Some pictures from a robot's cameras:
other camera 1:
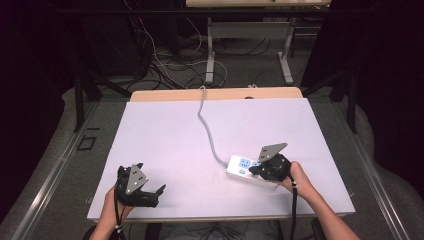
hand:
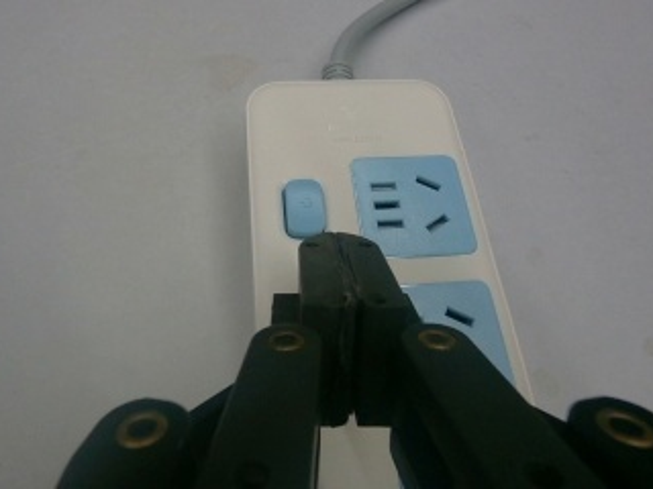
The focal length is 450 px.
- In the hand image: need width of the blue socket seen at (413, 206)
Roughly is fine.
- about 3 centimetres
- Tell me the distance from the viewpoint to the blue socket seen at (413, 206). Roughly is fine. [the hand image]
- about 13 centimetres
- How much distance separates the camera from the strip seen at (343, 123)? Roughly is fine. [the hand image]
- about 14 centimetres
